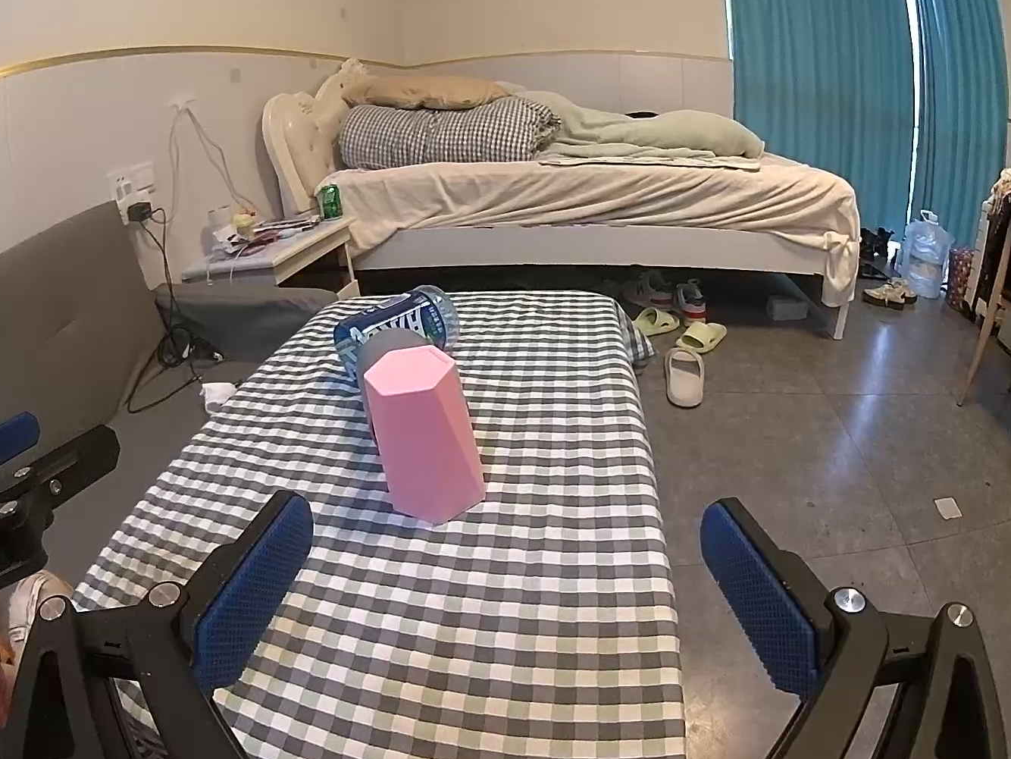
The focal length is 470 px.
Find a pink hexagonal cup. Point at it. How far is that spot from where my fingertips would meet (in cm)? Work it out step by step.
Where the fingertips would meet: pixel (511, 490), depth: about 12.9 cm
Pink hexagonal cup: pixel (414, 390), depth: about 24.4 cm
Forward = object depth - fingertip depth = 24.4 - 12.9 = 11.5 cm
Right of the fingertips: about -5.0 cm
Down from the fingertips: about -2.1 cm
Straight-line distance = sqrt(forward^2 + right^2 + down^2) = sqrt(11.5^2 + (-5.0)^2 + (-2.1)^2) = 12.7 cm
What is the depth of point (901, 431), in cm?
99.0
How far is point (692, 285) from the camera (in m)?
1.670
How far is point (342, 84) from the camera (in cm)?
182.2
